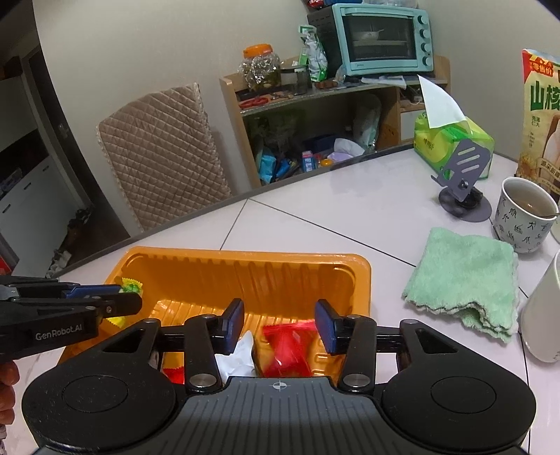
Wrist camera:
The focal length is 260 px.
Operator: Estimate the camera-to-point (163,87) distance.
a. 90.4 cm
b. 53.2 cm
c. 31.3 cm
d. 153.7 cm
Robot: a. 90.4 cm
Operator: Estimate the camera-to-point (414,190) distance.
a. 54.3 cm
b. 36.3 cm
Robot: b. 36.3 cm
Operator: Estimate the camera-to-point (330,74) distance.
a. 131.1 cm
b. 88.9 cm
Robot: b. 88.9 cm
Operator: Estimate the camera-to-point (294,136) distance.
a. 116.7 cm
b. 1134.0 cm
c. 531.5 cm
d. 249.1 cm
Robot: a. 116.7 cm
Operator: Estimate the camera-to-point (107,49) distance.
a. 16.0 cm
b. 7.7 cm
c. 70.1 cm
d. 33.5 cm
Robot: c. 70.1 cm
